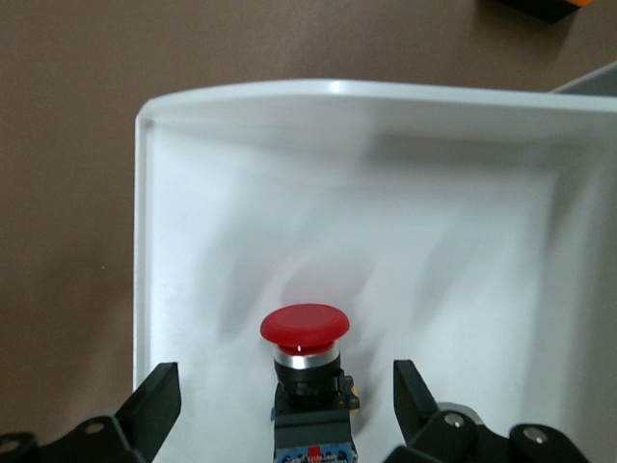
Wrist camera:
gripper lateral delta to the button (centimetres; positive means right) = 0.9
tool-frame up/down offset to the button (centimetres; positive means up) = 1.7
